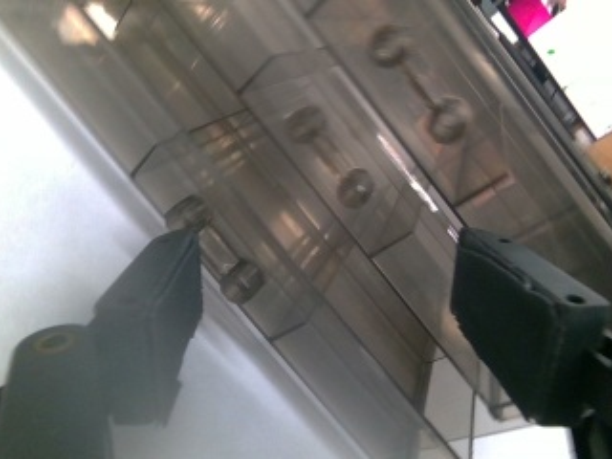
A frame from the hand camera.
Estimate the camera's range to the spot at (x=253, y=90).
Approx. 13.4 centimetres
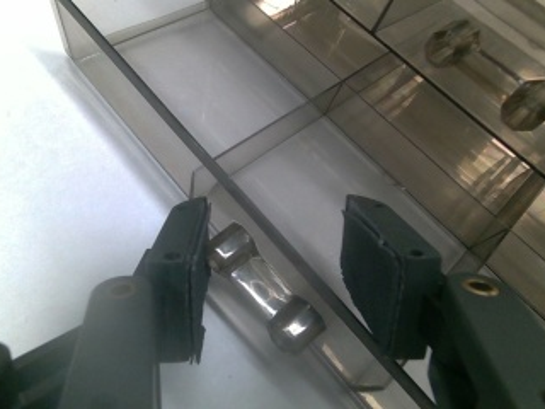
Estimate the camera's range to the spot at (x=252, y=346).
Approx. 10.3 centimetres
